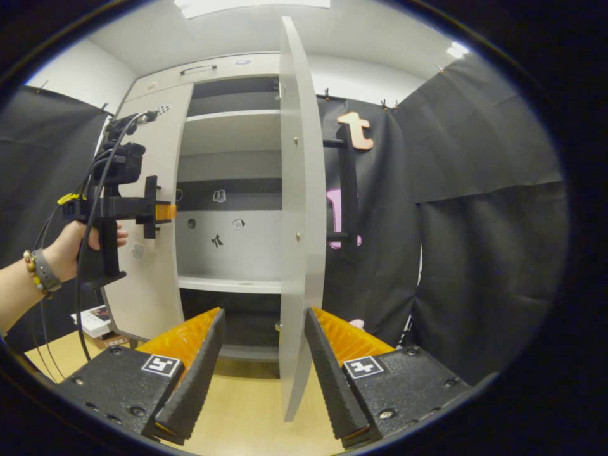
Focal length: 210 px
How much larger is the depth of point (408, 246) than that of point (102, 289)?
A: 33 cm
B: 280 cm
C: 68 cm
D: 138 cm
C
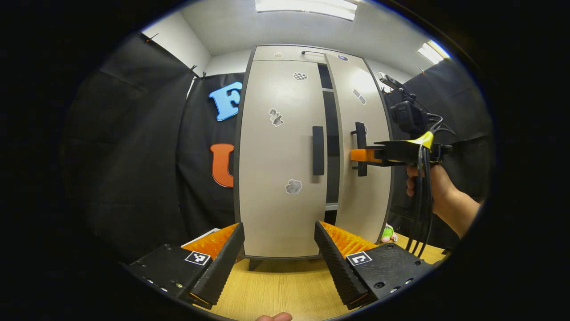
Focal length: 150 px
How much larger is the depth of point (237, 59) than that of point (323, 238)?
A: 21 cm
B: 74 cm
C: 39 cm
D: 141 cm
B
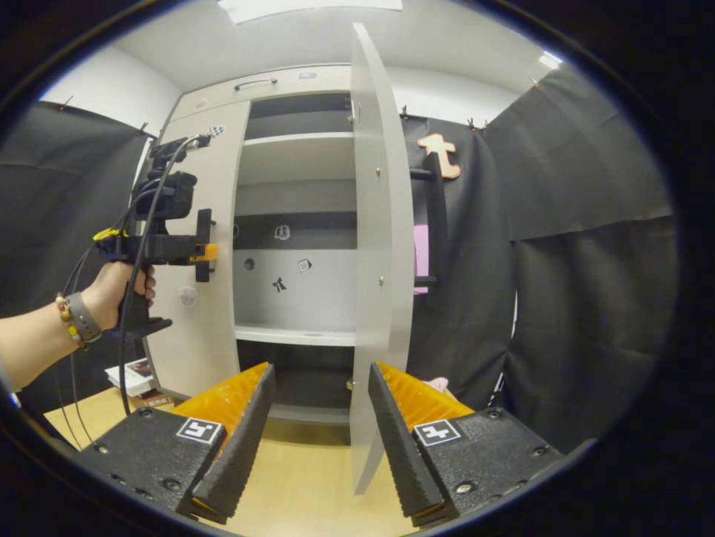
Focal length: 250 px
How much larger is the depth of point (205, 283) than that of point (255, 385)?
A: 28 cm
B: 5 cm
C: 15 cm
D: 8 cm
A
